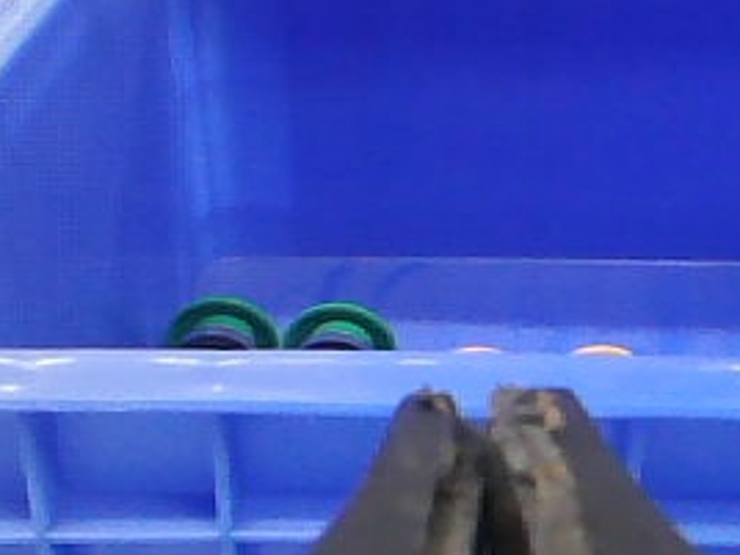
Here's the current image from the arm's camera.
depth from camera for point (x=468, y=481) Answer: That's 4.2 inches.
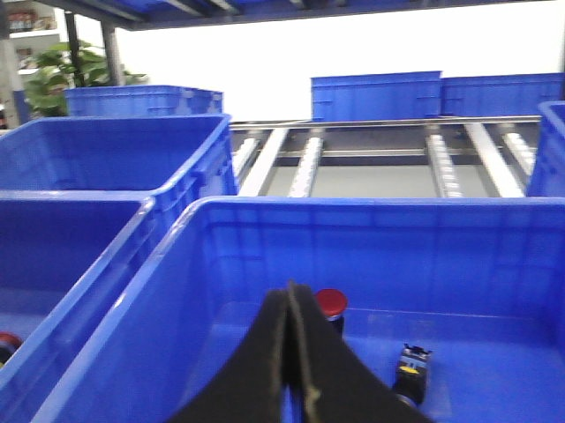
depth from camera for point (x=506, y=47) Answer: That's 73.4 inches.
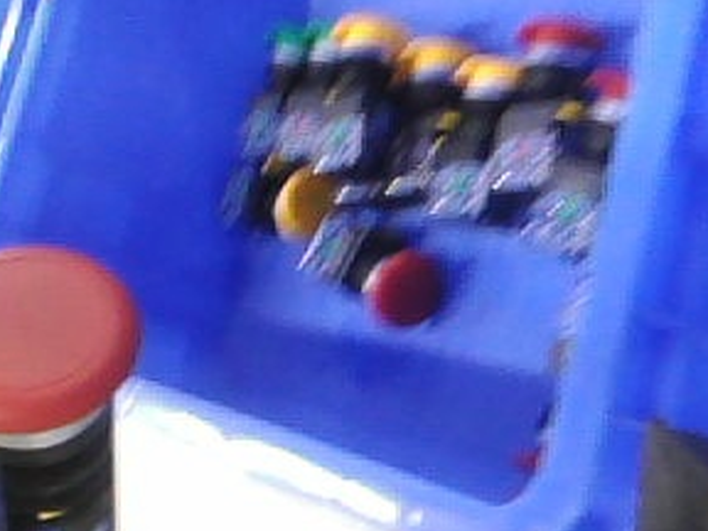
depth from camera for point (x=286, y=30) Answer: That's 26.8 inches.
